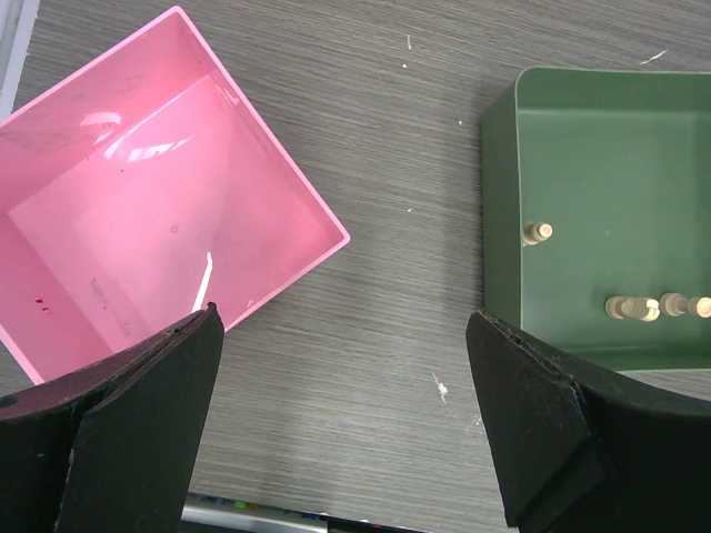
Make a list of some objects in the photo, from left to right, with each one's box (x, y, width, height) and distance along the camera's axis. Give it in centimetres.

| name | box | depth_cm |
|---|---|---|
| pink plastic bin | [0, 8, 349, 375] | 28.3 |
| green plastic bin | [482, 68, 229, 303] | 31.4 |

